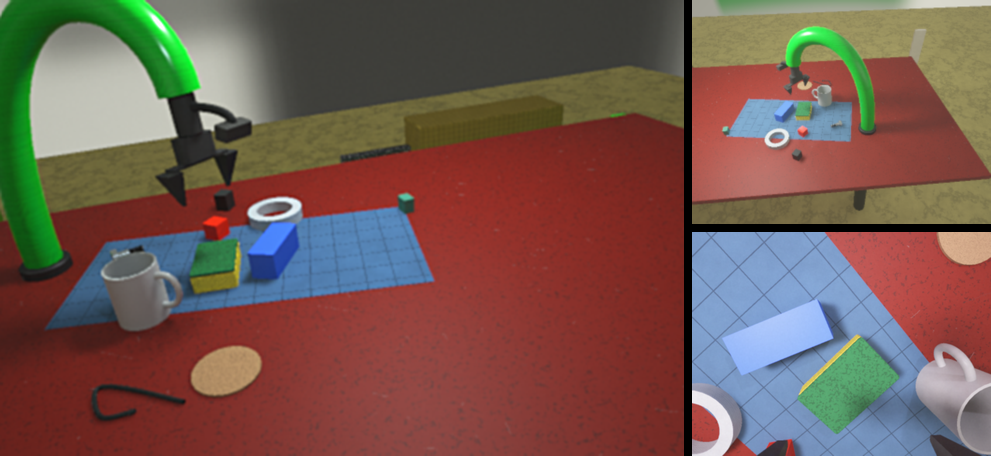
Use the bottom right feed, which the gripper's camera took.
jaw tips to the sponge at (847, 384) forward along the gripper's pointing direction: 11.3 cm
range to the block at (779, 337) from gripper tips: 13.8 cm
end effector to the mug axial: 7.7 cm
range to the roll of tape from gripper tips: 21.4 cm
